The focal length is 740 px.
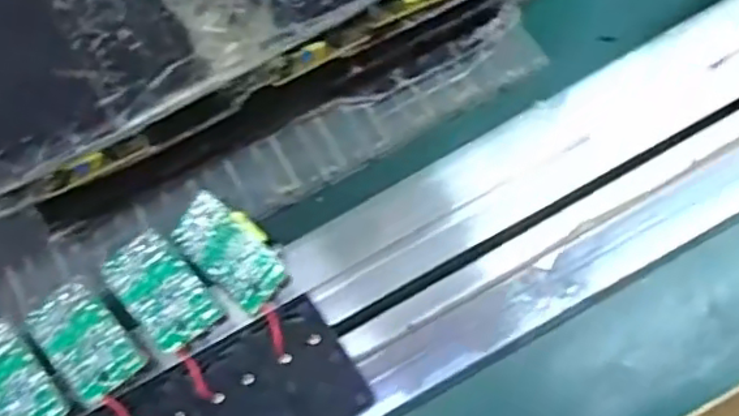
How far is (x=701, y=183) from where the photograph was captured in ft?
1.395

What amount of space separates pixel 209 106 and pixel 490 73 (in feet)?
0.613

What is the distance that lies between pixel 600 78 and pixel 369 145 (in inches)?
5.76

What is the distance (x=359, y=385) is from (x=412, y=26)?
8.53 inches

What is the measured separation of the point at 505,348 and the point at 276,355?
0.415 feet

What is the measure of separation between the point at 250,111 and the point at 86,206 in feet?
0.393

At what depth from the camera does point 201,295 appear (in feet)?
1.253

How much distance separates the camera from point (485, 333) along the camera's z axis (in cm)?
40.5

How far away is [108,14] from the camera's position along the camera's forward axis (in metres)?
0.394

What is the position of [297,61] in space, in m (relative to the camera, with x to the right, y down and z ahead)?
(-0.042, -0.083, 0.441)

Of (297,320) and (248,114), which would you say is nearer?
(297,320)

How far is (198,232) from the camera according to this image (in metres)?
0.396

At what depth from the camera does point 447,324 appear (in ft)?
1.331

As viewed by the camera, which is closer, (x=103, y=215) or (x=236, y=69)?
(x=236, y=69)

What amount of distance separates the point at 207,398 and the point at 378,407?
93mm

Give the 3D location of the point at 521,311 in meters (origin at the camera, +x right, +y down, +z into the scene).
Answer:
(0.084, 0.058, 0.407)

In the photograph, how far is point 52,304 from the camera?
382mm

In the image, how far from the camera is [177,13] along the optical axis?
39.1 cm

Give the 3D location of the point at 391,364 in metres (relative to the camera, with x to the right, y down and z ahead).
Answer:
(0.012, 0.086, 0.397)

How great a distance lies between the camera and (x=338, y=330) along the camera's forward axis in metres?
0.404
